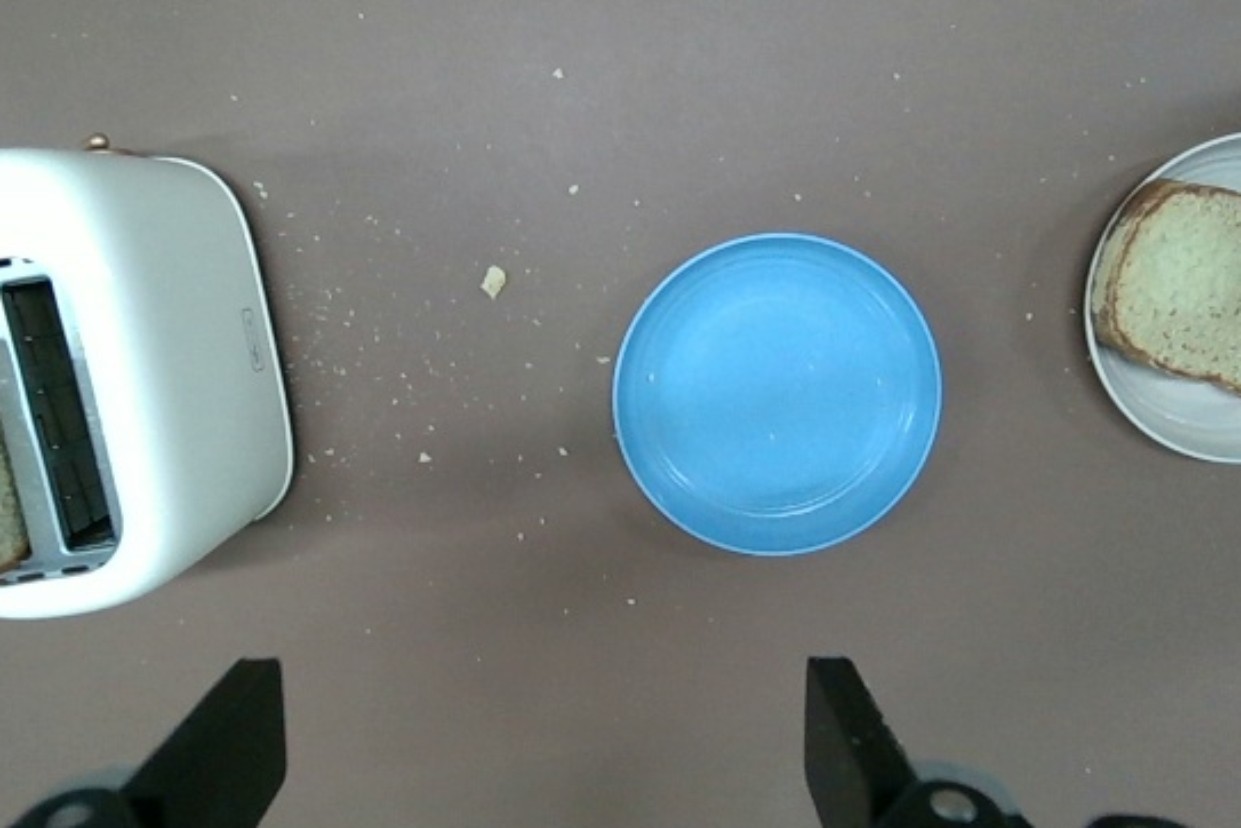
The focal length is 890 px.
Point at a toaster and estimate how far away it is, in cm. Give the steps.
Location: (101, 273)
Edge pixels: (26, 149), (126, 600)
Span in the image = sqrt((126 - 26)**2 + (600 - 149)**2) = 462 px
True span ~ 21.3 cm
Distance = focal length * true span / span in the image = 890 * 21.3 / 462 = 41.0 cm
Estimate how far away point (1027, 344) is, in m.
0.55
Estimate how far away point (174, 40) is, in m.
0.54
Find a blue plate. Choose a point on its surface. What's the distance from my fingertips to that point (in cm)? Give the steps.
Where the fingertips would meet: pixel (548, 676), depth ~ 16.4 cm
Blue plate: pixel (775, 387), depth ~ 55.2 cm
Ahead = object depth - fingertip depth = 55.2 - 16.4 = 38.8 cm
Right of the fingertips ~ 11.8 cm
Down from the fingertips ~ -3.4 cm
Total distance = sqrt(ahead**2 + right**2 + down**2) = sqrt(38.8**2 + 11.8**2 + (-3.4)**2) = 40.7 cm
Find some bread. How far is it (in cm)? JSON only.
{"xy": [1207, 275], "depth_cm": 51.3}
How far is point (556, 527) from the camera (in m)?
0.57
